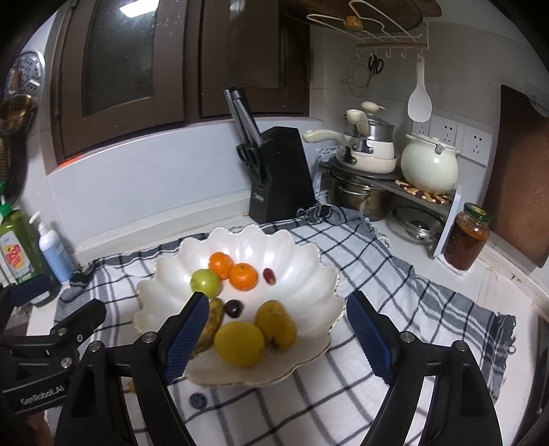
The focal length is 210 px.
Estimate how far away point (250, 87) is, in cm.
48.3
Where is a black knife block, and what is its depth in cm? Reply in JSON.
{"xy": [280, 174], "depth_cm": 45.4}
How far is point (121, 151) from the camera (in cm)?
33.6
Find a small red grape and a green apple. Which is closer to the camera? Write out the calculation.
Small red grape: pixel (269, 277), depth ≈ 34.4 cm
Green apple: pixel (205, 281), depth ≈ 29.7 cm
Compare the depths: 29.7 < 34.4
Closer: green apple
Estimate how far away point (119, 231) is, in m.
0.406
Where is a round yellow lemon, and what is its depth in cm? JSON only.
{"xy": [240, 344], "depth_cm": 20.4}
